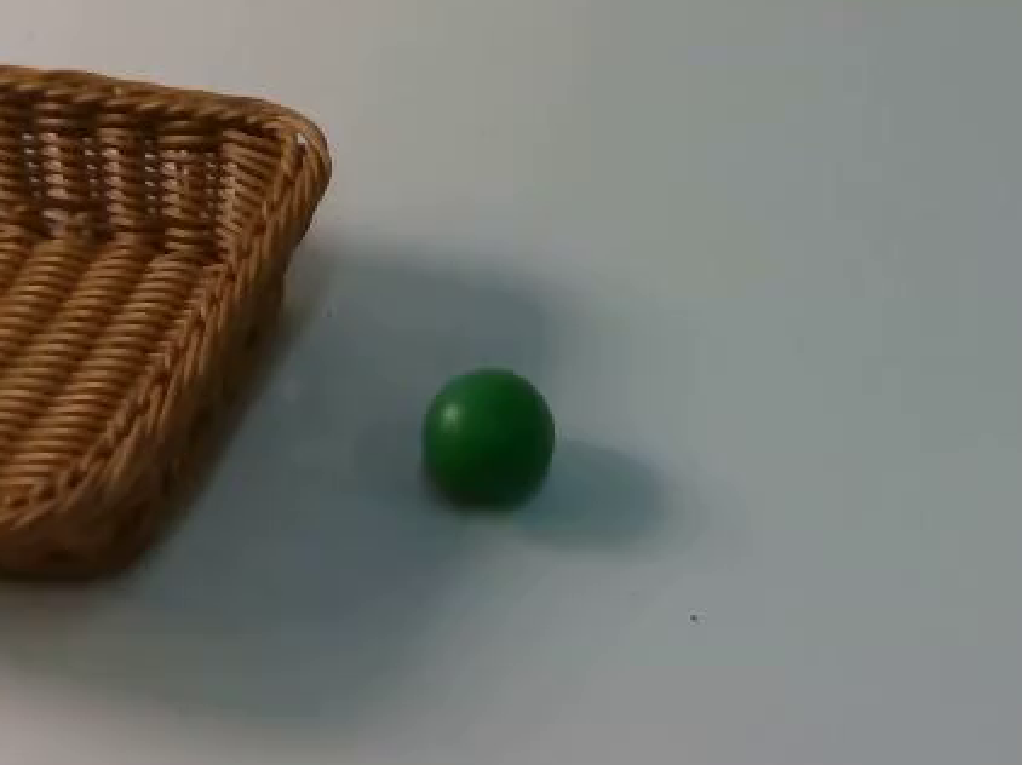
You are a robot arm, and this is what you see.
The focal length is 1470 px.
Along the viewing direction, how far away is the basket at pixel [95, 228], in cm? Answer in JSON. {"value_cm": 57.3}
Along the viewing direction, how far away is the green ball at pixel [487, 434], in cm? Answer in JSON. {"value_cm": 47.1}
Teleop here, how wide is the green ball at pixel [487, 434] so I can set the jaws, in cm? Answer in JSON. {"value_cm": 4.2}
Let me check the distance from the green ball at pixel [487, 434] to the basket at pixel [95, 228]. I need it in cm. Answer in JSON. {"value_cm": 20.8}
